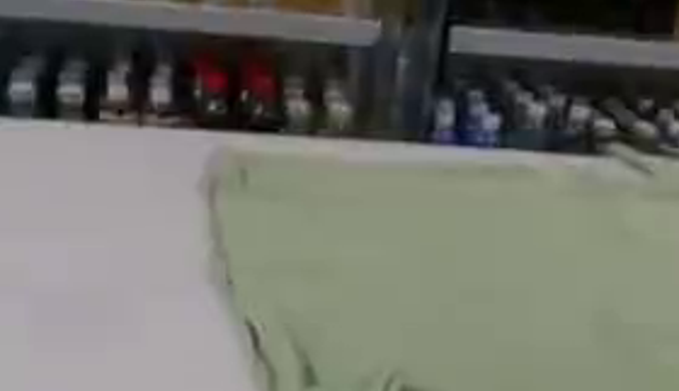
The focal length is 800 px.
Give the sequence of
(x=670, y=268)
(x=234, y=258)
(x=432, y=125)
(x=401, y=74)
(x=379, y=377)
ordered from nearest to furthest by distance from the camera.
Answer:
(x=379, y=377), (x=234, y=258), (x=670, y=268), (x=401, y=74), (x=432, y=125)

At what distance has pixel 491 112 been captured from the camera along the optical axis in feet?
4.832

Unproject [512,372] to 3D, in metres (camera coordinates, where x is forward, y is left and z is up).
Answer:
(0.354, -0.078, -0.079)

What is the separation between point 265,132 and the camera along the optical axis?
1320 mm

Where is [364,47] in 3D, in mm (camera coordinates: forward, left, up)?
(1374, -44, 249)

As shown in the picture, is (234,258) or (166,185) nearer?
(234,258)

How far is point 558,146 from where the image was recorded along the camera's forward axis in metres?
1.423

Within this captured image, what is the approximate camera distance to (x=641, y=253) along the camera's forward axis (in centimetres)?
48.5

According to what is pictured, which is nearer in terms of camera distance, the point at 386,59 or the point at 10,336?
the point at 10,336

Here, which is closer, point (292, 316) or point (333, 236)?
point (292, 316)

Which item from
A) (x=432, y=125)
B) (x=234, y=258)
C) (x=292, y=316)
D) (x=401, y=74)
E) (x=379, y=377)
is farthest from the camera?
(x=432, y=125)

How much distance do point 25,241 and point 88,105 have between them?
0.927 metres

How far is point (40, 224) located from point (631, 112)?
4.361 ft

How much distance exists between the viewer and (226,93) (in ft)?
4.293

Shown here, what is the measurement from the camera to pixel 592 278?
0.450 meters

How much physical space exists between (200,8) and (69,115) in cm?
26.6

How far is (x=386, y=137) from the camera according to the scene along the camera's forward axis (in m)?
1.289

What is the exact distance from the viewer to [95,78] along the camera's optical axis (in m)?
1.344

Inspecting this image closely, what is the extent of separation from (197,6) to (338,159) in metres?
0.730

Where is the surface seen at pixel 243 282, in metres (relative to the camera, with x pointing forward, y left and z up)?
(0.394, 0.047, -0.043)

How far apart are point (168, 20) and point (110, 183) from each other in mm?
776

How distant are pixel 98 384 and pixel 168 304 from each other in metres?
0.065

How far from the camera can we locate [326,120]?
134.3 cm
